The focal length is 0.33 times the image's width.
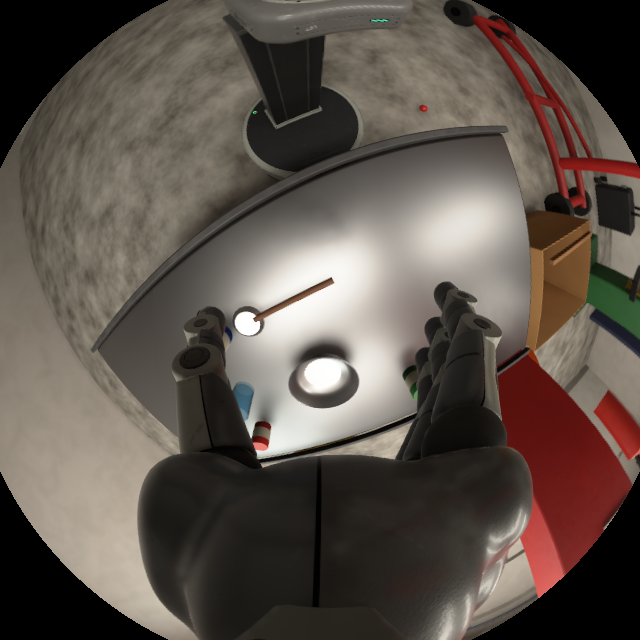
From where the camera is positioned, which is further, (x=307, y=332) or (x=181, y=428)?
(x=307, y=332)

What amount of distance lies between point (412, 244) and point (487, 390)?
0.452 meters

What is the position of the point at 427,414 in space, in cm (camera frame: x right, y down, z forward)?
(4.7, 4.1, 7.9)

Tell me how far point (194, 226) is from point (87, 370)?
9.469ft

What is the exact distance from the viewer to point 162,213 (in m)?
1.048

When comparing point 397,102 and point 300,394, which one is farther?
point 397,102

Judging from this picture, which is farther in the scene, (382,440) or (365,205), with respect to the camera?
(382,440)

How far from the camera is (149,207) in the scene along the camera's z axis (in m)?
1.011

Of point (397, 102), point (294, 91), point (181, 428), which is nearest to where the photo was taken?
point (181, 428)

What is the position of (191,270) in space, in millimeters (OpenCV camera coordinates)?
(-302, -116, 430)

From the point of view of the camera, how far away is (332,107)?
2.162 feet

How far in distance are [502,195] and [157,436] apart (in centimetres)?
403.4

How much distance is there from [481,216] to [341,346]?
1.662 ft

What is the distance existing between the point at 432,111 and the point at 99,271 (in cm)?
293.9

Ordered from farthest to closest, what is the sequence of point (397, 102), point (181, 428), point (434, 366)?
point (397, 102) → point (434, 366) → point (181, 428)

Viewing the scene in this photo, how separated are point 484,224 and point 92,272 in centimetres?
267.5

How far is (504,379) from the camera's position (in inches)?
45.65

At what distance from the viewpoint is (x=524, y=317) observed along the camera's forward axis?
525 millimetres

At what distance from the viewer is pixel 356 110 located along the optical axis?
667 millimetres

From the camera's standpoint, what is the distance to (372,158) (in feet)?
1.122

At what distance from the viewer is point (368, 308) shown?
490mm

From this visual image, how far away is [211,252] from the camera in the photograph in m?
0.416

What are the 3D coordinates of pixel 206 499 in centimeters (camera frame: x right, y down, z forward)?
(-2.1, 3.4, 2.6)
